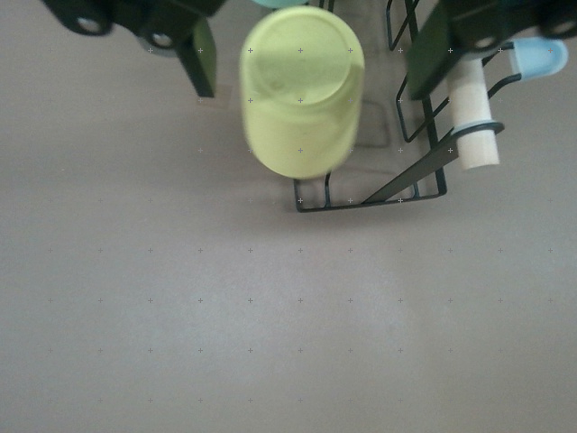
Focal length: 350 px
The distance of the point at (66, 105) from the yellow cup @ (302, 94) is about 26.6 cm.
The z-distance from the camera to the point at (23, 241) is 29.7 cm.
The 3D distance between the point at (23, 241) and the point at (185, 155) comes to 15.6 cm.
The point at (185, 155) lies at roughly 31.0 cm from the camera.
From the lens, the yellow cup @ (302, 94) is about 15.3 cm away.
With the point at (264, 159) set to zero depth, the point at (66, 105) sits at 9.9 cm.
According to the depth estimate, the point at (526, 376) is 29.3 cm from the camera.
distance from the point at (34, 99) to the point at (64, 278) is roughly 16.5 cm
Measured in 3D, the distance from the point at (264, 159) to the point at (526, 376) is 28.7 cm.
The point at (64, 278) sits 29.4 cm from the camera.
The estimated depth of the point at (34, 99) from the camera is 31.4 cm.
